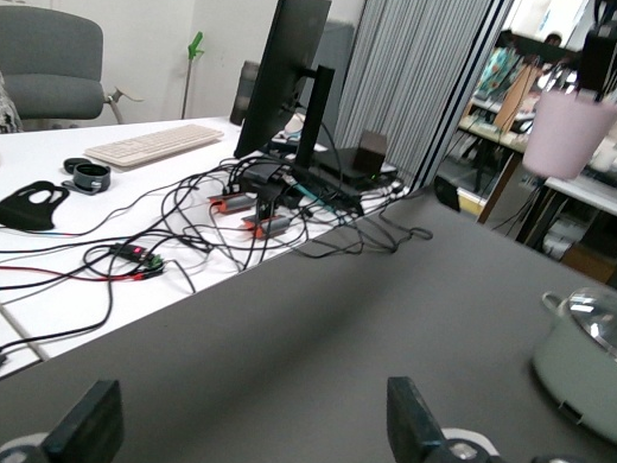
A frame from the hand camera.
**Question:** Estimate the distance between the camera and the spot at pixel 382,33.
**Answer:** Roughly 250.7 centimeters

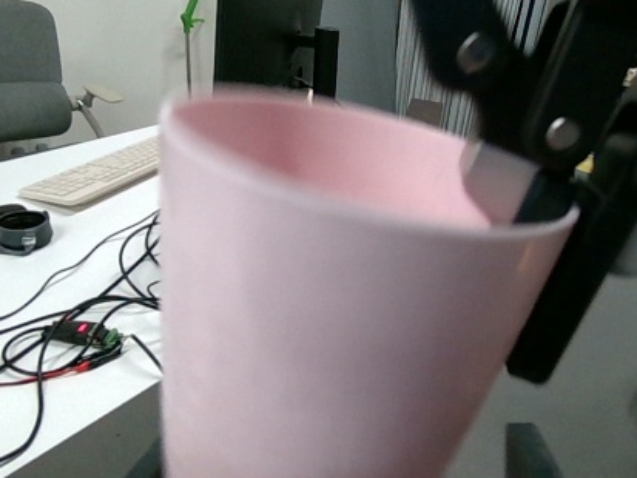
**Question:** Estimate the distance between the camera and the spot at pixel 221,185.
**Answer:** Roughly 7.8 centimeters

